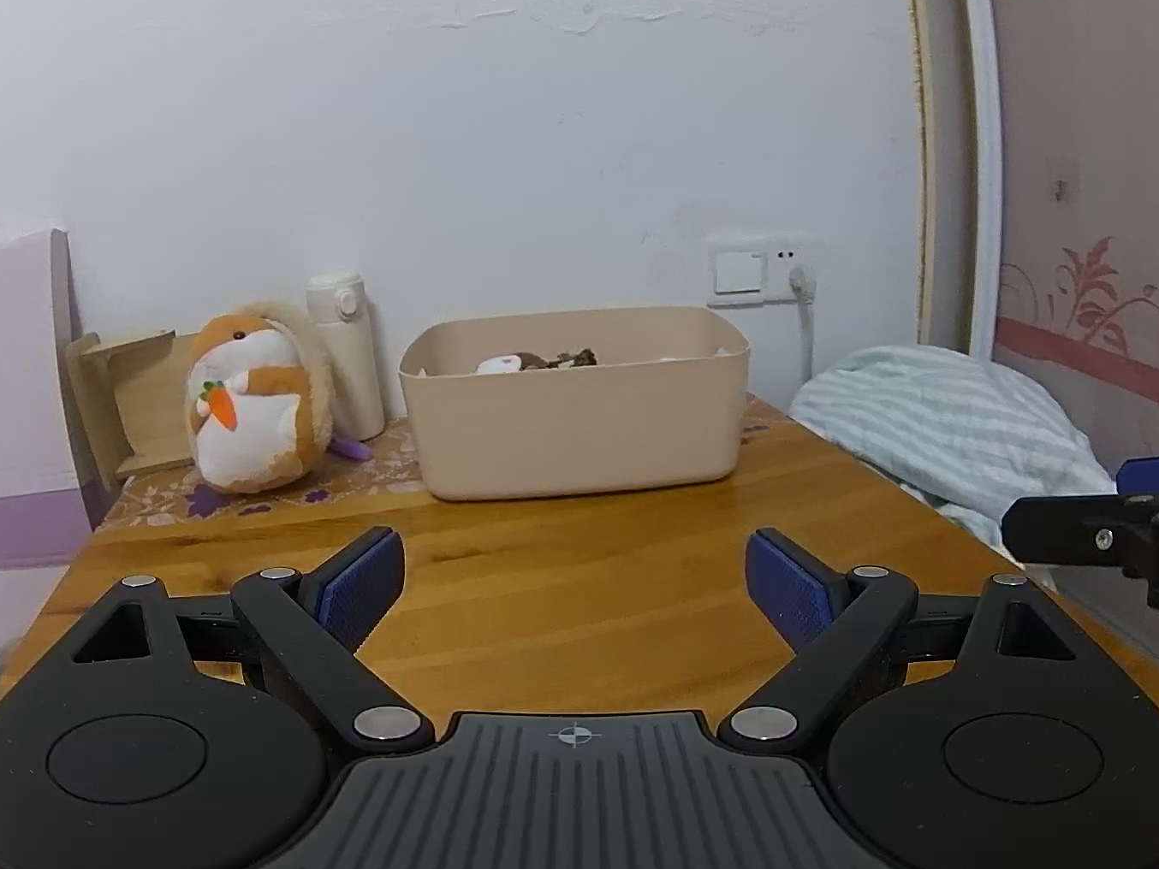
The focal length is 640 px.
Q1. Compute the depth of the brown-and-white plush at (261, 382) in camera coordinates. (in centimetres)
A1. approximately 53.3 centimeters

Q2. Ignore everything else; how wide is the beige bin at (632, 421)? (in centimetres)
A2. approximately 27.7 centimeters

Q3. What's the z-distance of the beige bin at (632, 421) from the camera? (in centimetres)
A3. approximately 51.0 centimeters

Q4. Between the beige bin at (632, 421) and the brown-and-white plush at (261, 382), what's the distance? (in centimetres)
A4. approximately 33.2 centimeters

